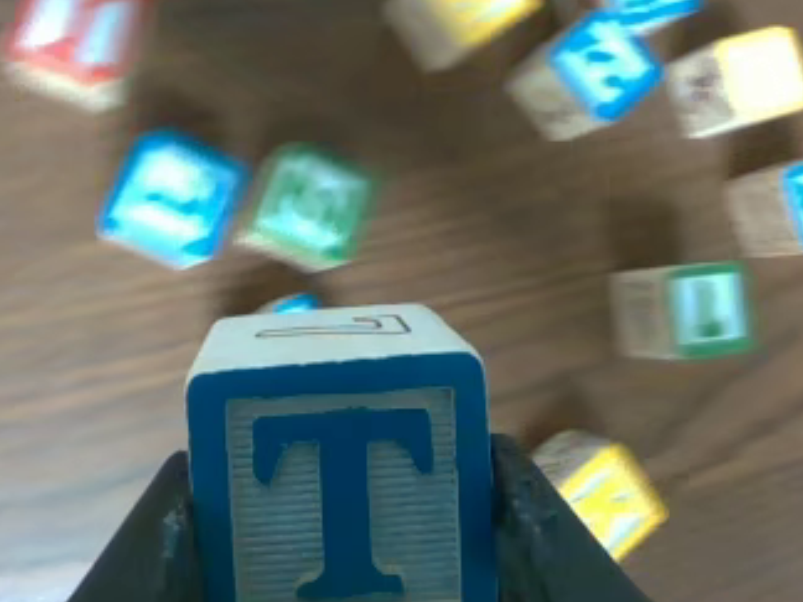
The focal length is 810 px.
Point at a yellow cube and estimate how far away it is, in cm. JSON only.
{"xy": [742, 80], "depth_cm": 28.0}
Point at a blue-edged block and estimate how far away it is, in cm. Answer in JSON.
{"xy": [335, 395], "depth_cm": 7.9}
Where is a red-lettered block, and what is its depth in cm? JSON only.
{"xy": [80, 28], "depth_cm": 23.0}
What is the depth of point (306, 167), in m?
0.240
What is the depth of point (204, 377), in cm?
7.9
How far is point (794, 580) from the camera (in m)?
0.298
